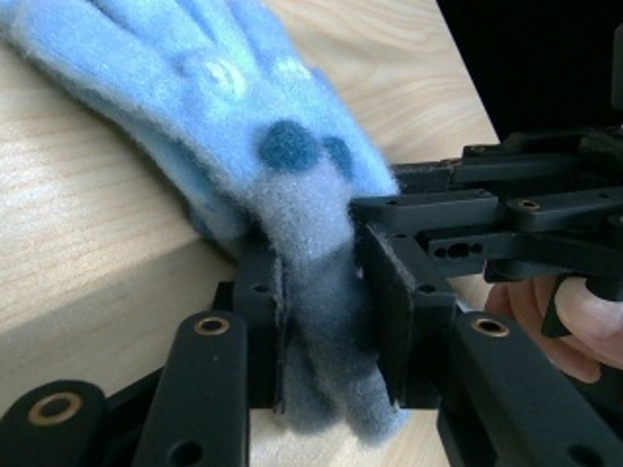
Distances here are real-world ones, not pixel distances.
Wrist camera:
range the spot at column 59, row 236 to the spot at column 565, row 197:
5.0 inches
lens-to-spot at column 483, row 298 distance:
9.4 inches
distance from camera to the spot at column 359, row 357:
3.4 inches
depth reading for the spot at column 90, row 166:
3.4 inches
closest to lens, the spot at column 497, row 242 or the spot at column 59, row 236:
The spot at column 59, row 236
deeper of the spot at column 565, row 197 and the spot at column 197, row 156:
The spot at column 565, row 197
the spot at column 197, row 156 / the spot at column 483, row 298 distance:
8.0 inches
